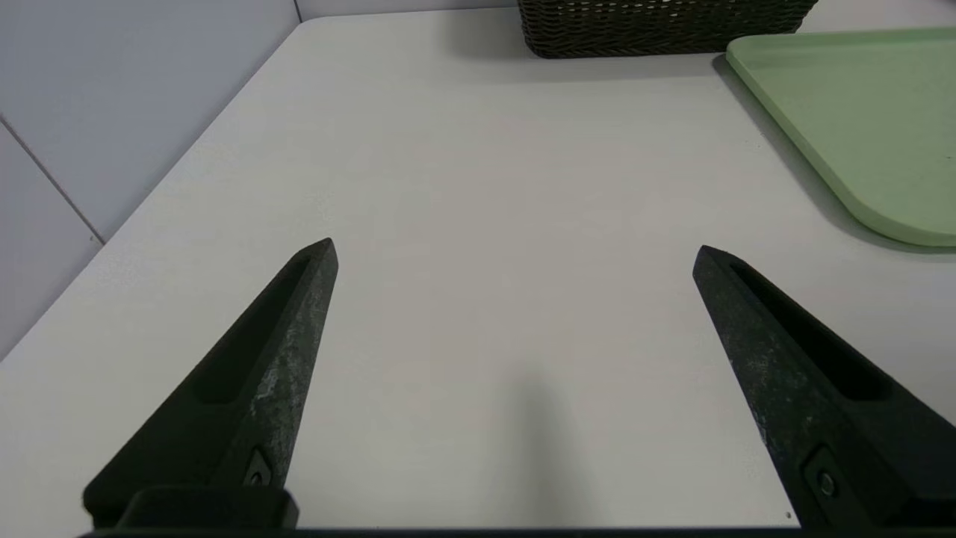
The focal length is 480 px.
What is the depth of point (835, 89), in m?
0.362
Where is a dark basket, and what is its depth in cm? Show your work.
Position in the image: (576, 28)
Edge pixels: (523, 29), (796, 29)
Apparent span = 796 - 523 = 273 px
Actual span ≈ 23.5 cm
Distance from the camera = focal length × actual span / apparent span = 480 × 23.5 / 273 = 41.3 cm
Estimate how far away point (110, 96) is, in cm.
29.6
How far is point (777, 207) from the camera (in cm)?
26.9
